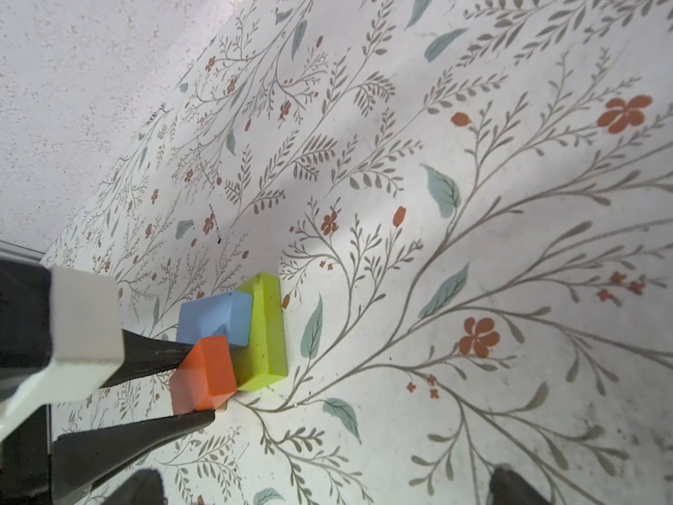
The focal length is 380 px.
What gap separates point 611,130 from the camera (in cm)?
14.2

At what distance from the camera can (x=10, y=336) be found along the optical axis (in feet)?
0.306

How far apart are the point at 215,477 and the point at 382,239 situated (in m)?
0.171

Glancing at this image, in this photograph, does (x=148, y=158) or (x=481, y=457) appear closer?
(x=481, y=457)

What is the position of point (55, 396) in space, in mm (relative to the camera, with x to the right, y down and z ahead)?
(-84, 40, 109)

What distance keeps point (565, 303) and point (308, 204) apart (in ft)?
0.500

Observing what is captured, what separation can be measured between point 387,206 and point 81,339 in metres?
0.144

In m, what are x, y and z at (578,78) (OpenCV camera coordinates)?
(0.094, -0.063, 0.156)

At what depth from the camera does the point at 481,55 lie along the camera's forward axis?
0.190m

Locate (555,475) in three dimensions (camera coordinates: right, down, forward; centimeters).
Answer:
(7.0, 6.8, 12.1)

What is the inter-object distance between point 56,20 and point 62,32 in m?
0.013

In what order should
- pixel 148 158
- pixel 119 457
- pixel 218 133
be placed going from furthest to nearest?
pixel 148 158 → pixel 218 133 → pixel 119 457

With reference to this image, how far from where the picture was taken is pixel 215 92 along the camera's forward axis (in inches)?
15.47

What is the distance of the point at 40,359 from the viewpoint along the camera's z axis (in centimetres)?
9.7

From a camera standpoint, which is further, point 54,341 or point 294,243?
point 294,243

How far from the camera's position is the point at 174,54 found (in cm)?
49.5

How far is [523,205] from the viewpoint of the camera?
0.155m

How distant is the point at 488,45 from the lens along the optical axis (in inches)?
7.44

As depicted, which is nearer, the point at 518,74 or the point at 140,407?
the point at 518,74

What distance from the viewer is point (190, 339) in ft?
0.763

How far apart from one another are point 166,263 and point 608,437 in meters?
0.347

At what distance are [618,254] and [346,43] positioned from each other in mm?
209

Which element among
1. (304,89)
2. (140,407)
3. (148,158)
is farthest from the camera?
(148,158)
